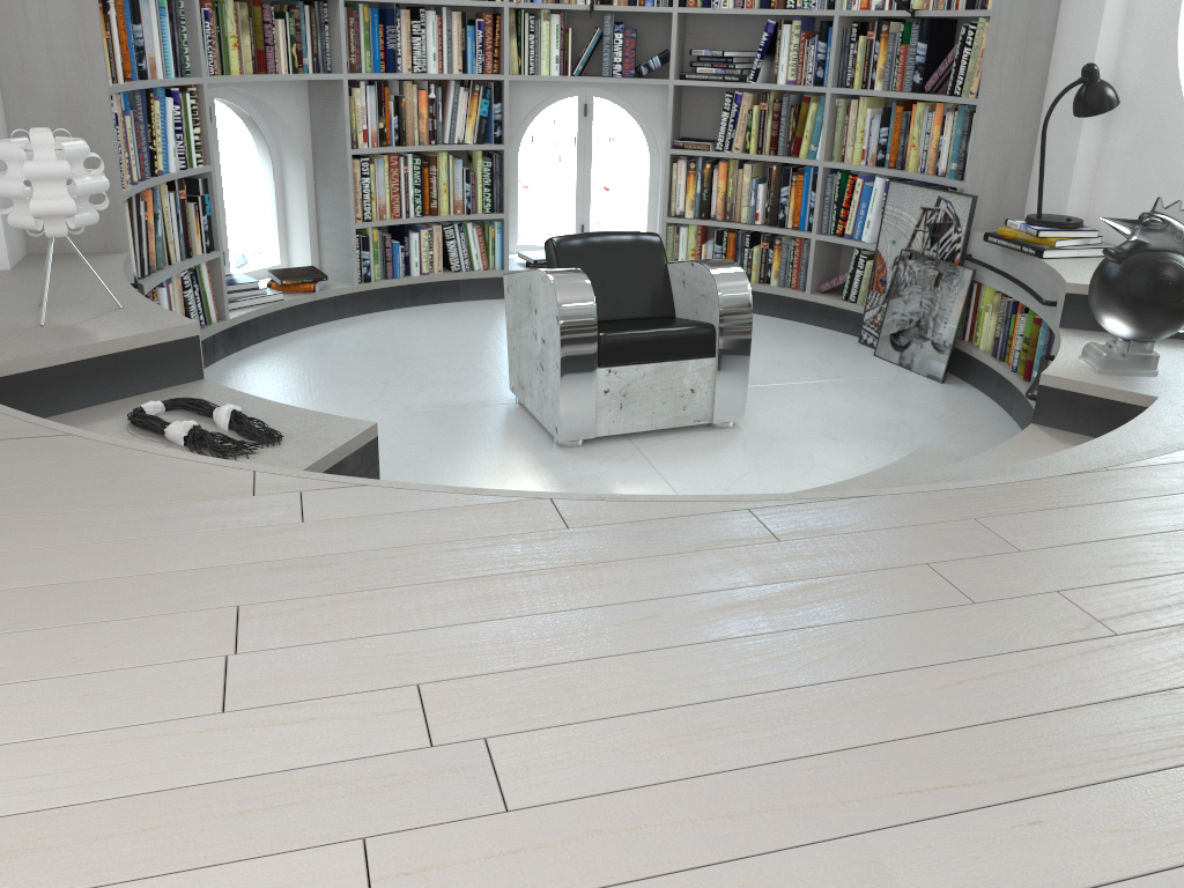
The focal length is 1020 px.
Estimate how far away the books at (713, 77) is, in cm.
585.1
